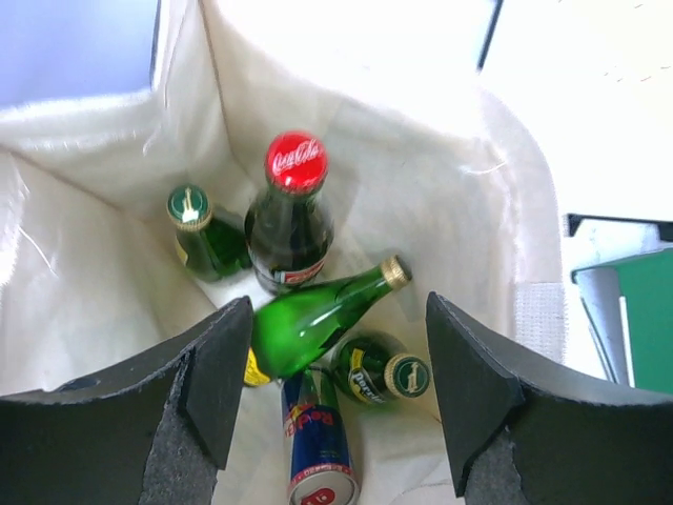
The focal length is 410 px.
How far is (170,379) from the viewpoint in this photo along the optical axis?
0.261ft

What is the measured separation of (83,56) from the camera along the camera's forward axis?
13.96 inches

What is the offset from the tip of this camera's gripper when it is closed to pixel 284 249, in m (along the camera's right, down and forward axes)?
(-0.034, -0.021, 0.105)

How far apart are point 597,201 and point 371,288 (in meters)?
0.33

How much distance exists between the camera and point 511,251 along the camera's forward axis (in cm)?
20.9

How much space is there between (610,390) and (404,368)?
195 mm

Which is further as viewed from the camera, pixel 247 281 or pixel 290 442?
pixel 247 281

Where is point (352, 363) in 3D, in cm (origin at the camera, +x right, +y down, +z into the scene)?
(0.8, 8.6, 32.4)

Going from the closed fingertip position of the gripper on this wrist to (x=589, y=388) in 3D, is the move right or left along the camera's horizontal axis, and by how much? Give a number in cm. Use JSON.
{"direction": "right", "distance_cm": 4.3}

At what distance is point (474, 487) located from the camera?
0.314ft

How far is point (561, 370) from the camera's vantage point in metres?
0.08

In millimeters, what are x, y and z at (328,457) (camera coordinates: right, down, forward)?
(-10, 148, 298)

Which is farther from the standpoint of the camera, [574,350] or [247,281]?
[574,350]

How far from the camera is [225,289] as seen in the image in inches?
16.36

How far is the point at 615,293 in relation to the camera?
0.44m

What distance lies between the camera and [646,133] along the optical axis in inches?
16.98

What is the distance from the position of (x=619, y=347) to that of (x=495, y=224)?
33.5 cm

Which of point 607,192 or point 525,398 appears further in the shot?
point 607,192

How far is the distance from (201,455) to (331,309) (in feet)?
0.79

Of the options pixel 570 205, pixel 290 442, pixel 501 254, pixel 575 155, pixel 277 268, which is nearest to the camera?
pixel 501 254

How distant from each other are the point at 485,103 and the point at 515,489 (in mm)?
201

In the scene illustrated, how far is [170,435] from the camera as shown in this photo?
0.08 meters

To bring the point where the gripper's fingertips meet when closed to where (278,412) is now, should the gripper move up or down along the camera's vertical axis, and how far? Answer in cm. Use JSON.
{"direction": "down", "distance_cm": 12.9}

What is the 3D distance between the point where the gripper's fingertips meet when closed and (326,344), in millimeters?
198

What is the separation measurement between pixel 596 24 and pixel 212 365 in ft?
1.43

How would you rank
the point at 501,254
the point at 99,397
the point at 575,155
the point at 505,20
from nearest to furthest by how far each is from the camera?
the point at 99,397 < the point at 501,254 < the point at 505,20 < the point at 575,155

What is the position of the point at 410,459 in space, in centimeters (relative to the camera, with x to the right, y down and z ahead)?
(3.9, 11.7, 23.4)
